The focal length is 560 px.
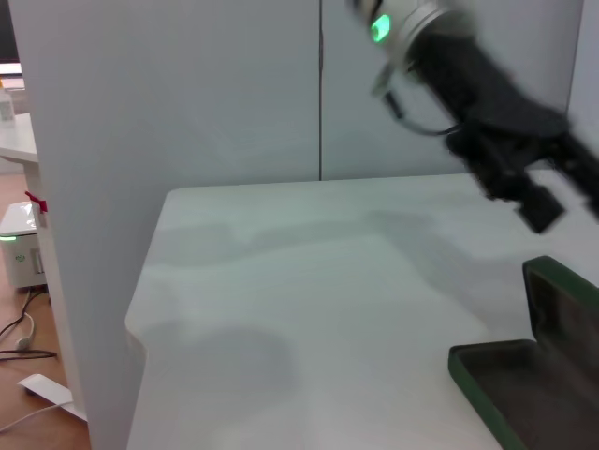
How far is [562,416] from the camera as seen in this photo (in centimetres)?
35.5

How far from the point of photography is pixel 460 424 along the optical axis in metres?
0.361

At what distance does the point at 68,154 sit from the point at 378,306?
0.500 metres

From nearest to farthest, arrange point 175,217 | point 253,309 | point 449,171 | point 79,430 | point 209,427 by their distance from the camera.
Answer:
point 209,427 → point 253,309 → point 175,217 → point 449,171 → point 79,430

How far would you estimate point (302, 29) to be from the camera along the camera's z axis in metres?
0.767

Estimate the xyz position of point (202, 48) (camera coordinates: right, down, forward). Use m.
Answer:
(-0.136, -0.235, 0.751)

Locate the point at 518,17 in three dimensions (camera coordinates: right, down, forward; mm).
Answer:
(305, -299, 818)

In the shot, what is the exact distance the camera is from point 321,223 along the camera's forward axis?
0.682 meters

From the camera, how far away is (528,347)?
16.14 inches

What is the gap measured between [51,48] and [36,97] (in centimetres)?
6.7

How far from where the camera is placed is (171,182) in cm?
81.3

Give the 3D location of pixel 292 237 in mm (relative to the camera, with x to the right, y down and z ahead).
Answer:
(-15, 12, 639)

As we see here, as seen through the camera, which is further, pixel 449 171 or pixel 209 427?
pixel 449 171

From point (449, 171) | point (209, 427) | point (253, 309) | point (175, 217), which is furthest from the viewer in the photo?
point (449, 171)

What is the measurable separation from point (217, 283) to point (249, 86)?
1.161 feet

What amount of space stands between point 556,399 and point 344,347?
0.488 feet

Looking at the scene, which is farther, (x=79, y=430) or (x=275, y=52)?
(x=79, y=430)

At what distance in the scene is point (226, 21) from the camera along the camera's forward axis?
2.440 feet

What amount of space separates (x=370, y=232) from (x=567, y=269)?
0.309m

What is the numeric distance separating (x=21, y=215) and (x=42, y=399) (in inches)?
39.74

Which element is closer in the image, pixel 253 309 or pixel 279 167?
pixel 253 309

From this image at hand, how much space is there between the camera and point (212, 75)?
767 mm

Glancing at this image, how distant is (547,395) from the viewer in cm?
37.3
